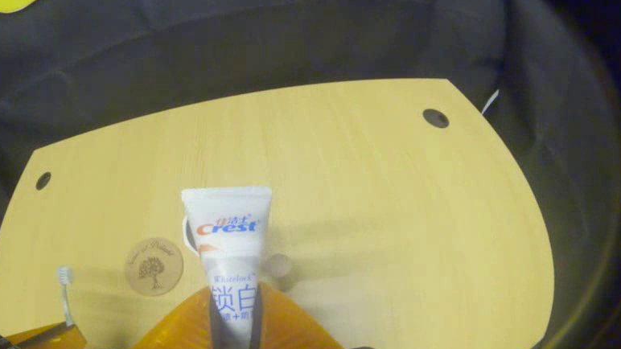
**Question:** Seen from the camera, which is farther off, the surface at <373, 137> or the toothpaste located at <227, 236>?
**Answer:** The surface at <373, 137>.

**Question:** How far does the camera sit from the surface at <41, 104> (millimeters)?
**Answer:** 406 mm.

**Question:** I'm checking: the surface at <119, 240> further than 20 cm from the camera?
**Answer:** Yes.

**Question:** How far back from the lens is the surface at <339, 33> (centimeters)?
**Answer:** 46.8 cm.

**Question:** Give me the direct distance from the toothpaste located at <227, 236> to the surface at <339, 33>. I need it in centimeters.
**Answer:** 51.3 cm.

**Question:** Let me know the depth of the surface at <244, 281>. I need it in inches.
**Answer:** 4.6 in.

